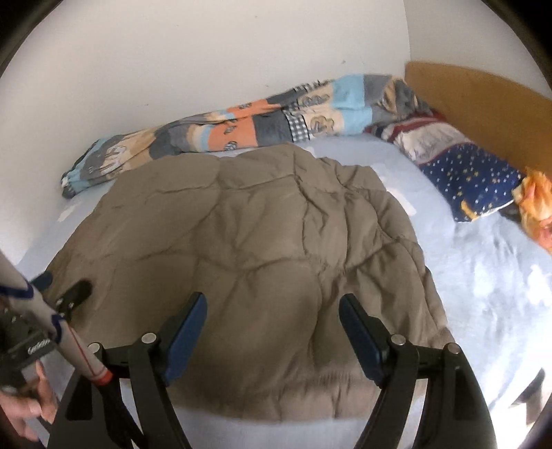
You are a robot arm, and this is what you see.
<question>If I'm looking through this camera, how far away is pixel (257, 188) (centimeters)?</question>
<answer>Estimated at 20.8 cm.</answer>
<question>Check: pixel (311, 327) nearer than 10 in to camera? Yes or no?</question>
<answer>Yes.</answer>
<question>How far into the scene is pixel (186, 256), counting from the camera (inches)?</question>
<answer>Maybe 6.5 in.</answer>
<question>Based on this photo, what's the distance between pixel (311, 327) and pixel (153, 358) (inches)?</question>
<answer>Around 4.0 in, point to point.</answer>
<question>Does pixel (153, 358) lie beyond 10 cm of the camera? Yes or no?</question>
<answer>No.</answer>
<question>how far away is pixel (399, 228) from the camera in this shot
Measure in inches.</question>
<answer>Looks like 7.4 in.</answer>
